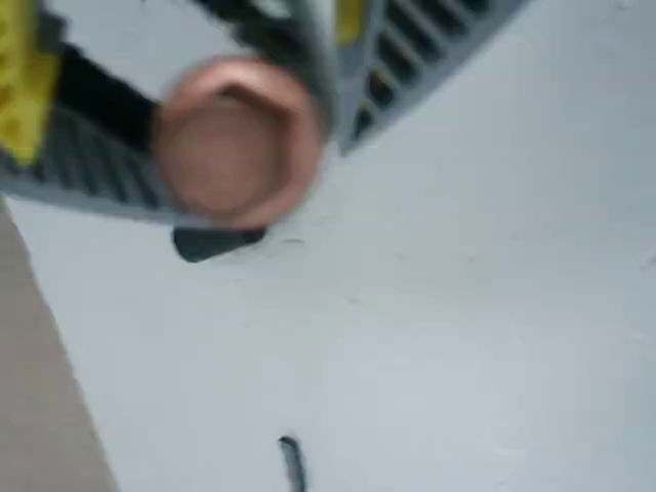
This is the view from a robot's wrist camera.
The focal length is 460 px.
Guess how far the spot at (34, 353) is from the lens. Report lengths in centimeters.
22.0
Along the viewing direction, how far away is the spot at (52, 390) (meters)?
0.215
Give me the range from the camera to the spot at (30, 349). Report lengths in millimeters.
220
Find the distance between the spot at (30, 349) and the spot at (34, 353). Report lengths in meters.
0.003
